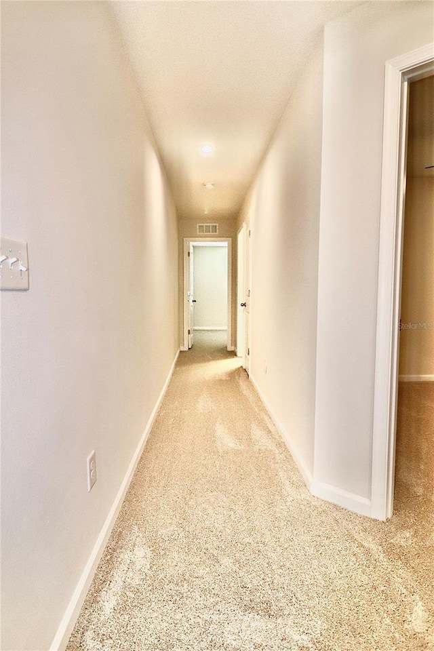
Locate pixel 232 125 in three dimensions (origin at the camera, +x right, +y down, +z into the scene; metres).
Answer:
(0.13, -1.58, 2.83)

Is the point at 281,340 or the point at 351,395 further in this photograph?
the point at 281,340

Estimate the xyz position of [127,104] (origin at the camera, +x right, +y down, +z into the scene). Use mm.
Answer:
(-500, -1232, 1990)

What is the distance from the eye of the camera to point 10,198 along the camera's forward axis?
0.83m

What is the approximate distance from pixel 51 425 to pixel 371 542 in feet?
4.55

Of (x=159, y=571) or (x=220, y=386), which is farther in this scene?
(x=220, y=386)

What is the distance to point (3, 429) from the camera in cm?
79

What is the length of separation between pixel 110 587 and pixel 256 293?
9.95 ft

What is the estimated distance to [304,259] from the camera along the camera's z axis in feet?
6.92

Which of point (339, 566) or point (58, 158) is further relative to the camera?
point (339, 566)

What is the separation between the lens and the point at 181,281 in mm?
6027

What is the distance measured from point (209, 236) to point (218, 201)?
1.05 metres

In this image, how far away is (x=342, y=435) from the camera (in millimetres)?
1775

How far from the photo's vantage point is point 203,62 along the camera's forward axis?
2.03m

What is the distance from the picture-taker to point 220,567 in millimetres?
1390

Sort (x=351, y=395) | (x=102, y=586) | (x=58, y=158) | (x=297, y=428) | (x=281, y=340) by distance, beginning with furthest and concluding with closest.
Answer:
1. (x=281, y=340)
2. (x=297, y=428)
3. (x=351, y=395)
4. (x=102, y=586)
5. (x=58, y=158)

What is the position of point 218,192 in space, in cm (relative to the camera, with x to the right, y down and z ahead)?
(1, -174, 467)

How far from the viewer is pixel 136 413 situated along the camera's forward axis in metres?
2.25

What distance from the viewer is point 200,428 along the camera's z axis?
278 centimetres

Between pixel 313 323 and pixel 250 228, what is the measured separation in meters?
2.62

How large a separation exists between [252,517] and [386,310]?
1.15 metres

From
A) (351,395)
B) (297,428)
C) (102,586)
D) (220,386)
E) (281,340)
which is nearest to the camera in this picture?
(102,586)

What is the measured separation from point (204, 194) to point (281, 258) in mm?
2516
